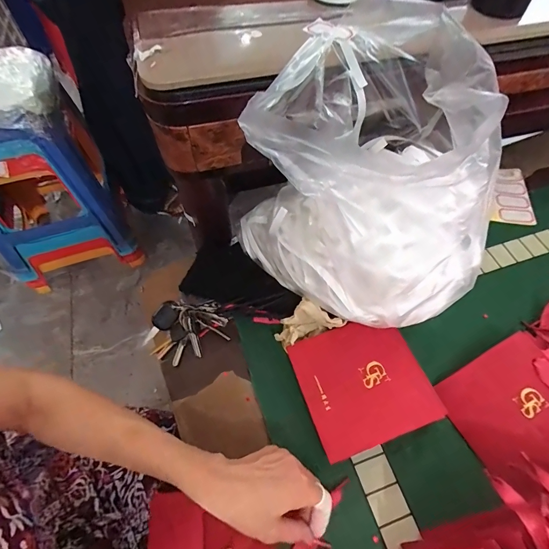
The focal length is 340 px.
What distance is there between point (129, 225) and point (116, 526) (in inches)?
36.27

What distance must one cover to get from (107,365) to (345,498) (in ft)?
2.46

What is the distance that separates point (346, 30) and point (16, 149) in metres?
0.74

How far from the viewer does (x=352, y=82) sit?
368mm

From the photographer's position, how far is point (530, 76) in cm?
45.8

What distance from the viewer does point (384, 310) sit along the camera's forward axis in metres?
0.36

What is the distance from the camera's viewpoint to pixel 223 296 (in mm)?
553

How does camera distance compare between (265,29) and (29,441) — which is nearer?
(265,29)

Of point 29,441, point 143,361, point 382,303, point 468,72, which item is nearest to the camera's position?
point 468,72

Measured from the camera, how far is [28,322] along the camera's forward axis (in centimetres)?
106.9

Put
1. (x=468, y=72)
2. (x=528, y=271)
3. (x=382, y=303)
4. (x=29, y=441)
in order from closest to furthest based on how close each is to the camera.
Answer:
(x=468, y=72) → (x=382, y=303) → (x=29, y=441) → (x=528, y=271)

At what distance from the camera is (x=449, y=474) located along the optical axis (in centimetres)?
40.2

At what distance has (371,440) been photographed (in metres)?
0.39

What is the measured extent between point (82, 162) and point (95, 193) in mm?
108

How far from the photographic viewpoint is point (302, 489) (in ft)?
1.09

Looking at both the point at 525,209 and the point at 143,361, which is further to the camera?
the point at 143,361

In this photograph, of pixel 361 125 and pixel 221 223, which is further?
pixel 221 223

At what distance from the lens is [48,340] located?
1050 mm

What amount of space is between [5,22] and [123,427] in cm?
210.3

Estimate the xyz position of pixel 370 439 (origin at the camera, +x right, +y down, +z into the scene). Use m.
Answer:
(0.109, 0.187, 0.388)

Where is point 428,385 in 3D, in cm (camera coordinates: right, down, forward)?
(18.4, 13.2, 40.8)

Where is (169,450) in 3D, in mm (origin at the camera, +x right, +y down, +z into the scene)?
(-104, 174, 337)

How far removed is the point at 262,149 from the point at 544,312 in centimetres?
45.6
